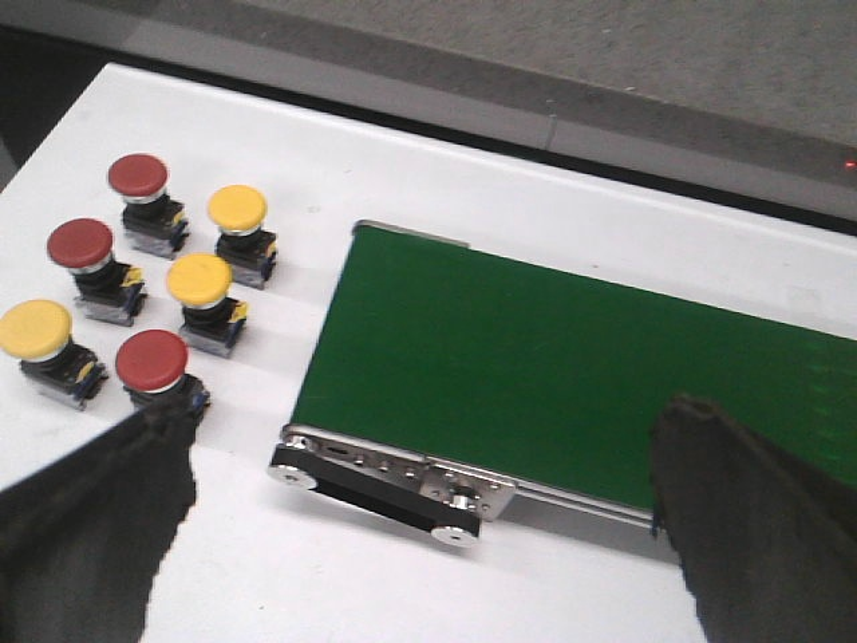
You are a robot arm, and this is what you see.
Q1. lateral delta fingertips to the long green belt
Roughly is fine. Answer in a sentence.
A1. The lateral shift required before the jaws line up with the long green belt is 0.06 metres to the right.

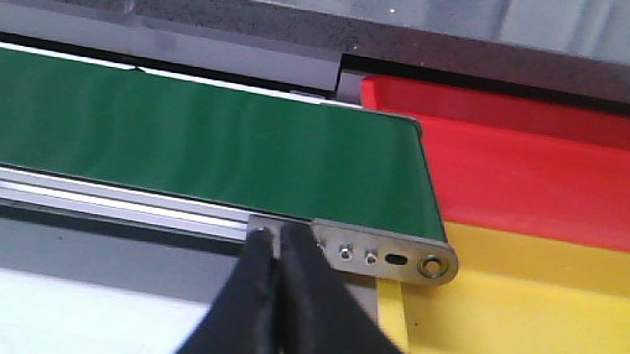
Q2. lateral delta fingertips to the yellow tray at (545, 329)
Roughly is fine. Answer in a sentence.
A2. The lateral shift required before the jaws line up with the yellow tray is 0.16 metres to the right.

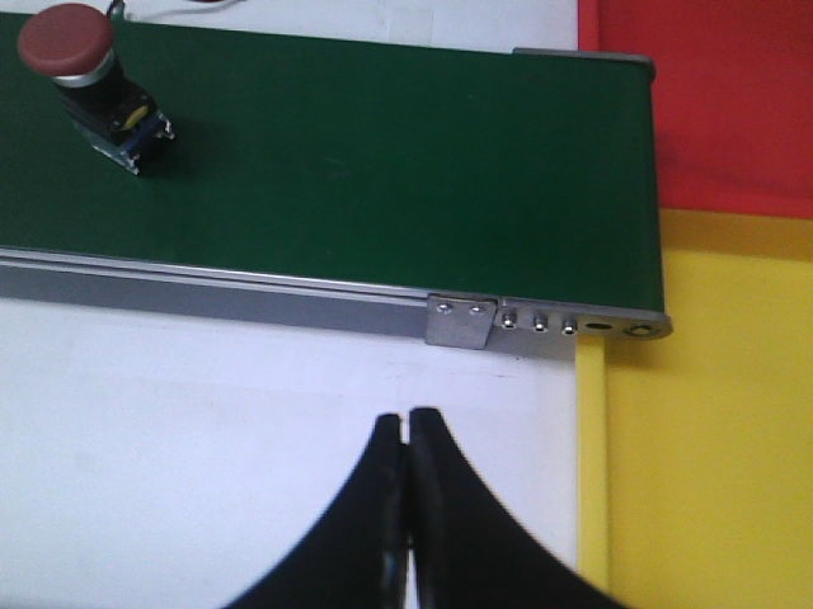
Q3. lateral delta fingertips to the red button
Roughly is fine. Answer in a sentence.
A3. The lateral shift required before the jaws line up with the red button is 0.14 metres to the left.

